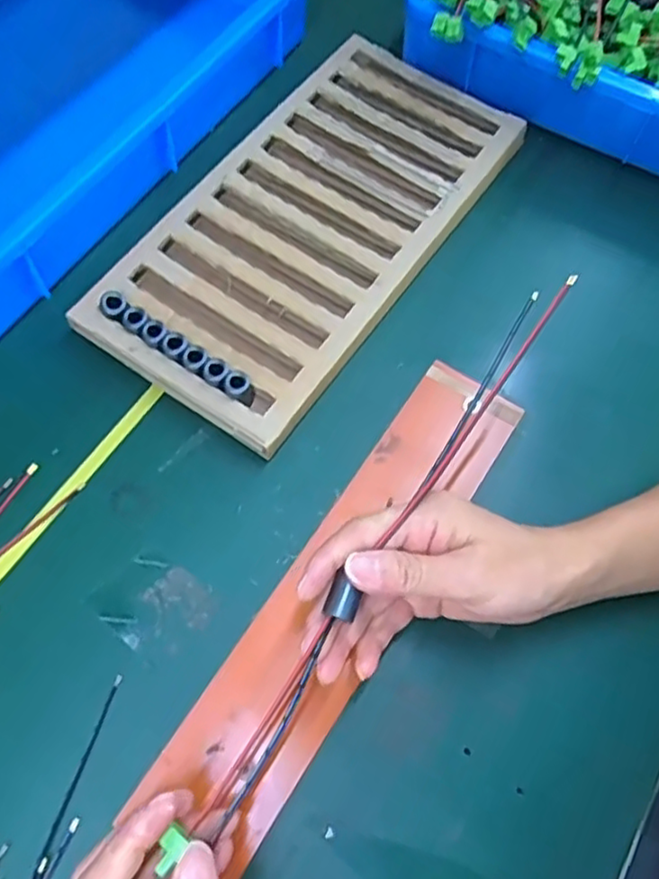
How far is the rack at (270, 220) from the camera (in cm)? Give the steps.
Edges: (424, 74), (166, 392)
Real size: about 31.8 cm
Apparent size = sqrt((424 - 166)^2 + (392 - 74)^2) = 409 px
Focal length: about 660 px
Depth = focal length * real size / apparent size = 660 * 31.8 / 409 = 51.3 cm
